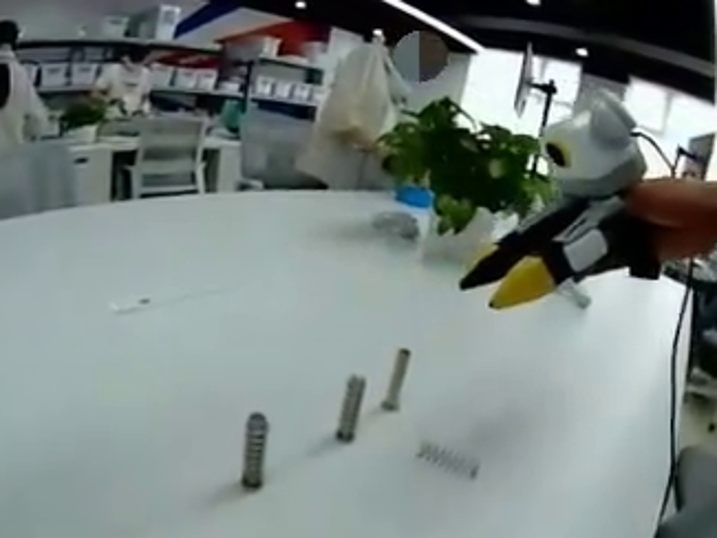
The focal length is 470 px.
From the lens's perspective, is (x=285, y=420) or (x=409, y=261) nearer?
(x=285, y=420)

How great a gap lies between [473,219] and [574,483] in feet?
2.097

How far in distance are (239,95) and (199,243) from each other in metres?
4.642

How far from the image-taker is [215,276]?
2.142ft

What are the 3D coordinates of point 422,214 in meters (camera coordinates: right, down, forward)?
(0.201, -0.175, 1.470)

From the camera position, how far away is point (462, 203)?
90.6 centimetres

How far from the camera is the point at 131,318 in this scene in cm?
48.9

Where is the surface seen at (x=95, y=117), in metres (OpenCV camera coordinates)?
(-1.992, -1.280, 3.110)

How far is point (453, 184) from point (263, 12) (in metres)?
6.034

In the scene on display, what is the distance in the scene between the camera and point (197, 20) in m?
5.210

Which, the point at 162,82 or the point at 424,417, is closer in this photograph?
the point at 424,417

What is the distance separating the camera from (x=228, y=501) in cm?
27.0

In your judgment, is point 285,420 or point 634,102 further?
point 634,102

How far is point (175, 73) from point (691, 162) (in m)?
5.377

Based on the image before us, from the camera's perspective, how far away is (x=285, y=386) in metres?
0.417

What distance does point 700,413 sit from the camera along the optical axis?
2331mm

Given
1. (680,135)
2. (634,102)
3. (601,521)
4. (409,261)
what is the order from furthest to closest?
(634,102)
(680,135)
(409,261)
(601,521)

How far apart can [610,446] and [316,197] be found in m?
1.148

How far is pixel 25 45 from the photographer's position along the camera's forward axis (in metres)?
3.854

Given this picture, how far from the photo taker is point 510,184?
34.57 inches

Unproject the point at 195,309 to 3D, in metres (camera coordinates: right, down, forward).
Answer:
(-0.197, 0.044, 0.539)

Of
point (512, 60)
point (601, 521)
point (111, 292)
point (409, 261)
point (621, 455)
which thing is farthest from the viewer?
point (512, 60)

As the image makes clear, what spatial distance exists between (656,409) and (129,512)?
61.5 cm
